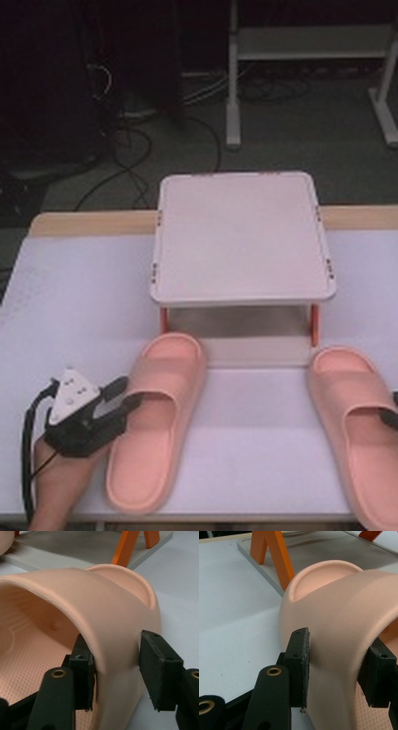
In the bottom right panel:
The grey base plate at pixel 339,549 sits 31.8 centimeters from the camera.
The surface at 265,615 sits 20.4 centimeters from the camera.
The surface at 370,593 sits 8.2 centimeters from the camera.
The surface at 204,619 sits 19.8 centimeters from the camera.
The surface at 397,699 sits 6.5 centimeters from the camera.
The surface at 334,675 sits 7.8 centimeters from the camera.
